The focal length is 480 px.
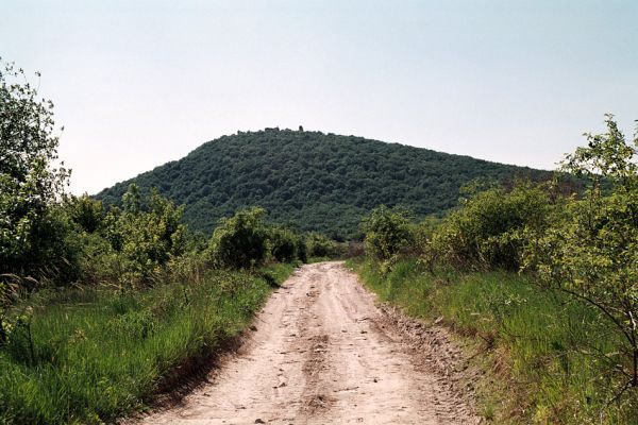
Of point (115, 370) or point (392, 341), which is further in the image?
point (392, 341)

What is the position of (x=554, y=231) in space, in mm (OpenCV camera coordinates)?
(2631, 208, 5320)

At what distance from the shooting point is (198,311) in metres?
9.70

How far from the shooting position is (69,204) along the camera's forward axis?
19656 millimetres

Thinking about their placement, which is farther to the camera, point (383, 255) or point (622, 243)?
point (383, 255)

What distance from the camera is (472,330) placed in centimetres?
873

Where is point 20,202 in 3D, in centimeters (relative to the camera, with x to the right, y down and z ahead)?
(-452, -15, 722)

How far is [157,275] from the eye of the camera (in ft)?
39.4

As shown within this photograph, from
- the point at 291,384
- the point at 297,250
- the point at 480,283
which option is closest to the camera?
the point at 291,384

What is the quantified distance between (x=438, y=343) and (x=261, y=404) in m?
4.29

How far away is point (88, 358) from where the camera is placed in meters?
6.36

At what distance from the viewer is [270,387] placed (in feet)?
24.7

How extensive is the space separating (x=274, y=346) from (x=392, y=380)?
3.75 metres

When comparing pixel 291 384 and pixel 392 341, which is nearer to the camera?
pixel 291 384

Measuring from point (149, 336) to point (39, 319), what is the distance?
67.9 inches

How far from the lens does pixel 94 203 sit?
3056 cm

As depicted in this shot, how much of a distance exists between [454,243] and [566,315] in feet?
22.5

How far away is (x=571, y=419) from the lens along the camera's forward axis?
179 inches

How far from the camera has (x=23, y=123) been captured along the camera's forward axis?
1941 cm

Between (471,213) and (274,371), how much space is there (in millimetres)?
7132

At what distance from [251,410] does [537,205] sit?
9.01 m

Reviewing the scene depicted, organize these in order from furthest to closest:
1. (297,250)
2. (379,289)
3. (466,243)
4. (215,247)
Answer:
(297,250) → (215,247) → (379,289) → (466,243)

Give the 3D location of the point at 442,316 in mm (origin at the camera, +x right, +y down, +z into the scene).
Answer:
(2810, 2352, 10805)
